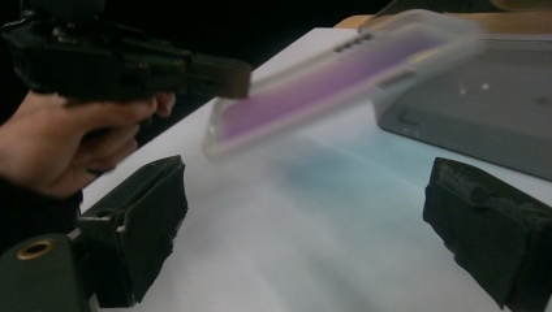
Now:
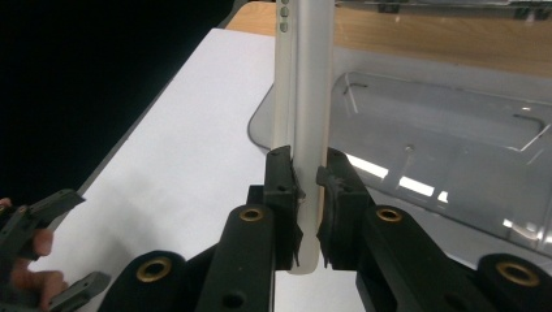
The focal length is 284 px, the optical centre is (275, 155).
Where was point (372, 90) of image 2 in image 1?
[489, 59]
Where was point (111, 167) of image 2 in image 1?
[193, 117]
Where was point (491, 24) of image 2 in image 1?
out of view
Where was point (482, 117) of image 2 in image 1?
out of view
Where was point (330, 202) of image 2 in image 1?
on the gripper
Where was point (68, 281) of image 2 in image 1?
hidden
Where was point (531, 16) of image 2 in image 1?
out of view
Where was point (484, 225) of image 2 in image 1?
out of view
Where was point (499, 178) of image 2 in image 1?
out of view
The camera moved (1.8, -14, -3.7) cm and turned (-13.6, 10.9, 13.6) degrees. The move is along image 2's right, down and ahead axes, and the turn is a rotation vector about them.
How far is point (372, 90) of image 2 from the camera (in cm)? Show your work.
In image 1: (489, 59)
Lens distortion: small
Corrected for the turn = (489, 59) rotated by (13.6, -10.9, -13.6) degrees = (400, -52)
Shift in y = -52 - 90 = -142 px
Pixels from centre = -52 - 155 = -207 px
Depth = (focal length * move down - pixels from centre * move ahead) / shift = (284 * (-14) - (-207) * (-3.7)) / (-142) = (-3976 - 765.9) / (-142) = -4741.9 / (-142) = 33.4 cm
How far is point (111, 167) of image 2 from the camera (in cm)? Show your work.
In image 1: (193, 117)
Lens distortion: small
Corrected for the turn = (193, 117) rotated by (13.6, -10.9, -13.6) degrees = (107, 70)
Shift in y = 70 - 167 = -97 px
Pixels from centre = 70 - 155 = -85 px
Depth = (focal length * move down - pixels from centre * move ahead) / shift = (284 * (-14) - (-85) * (-3.7)) / (-97) = (-3976 - 314.5) / (-97) = -4290.5 / (-97) = 44.2 cm
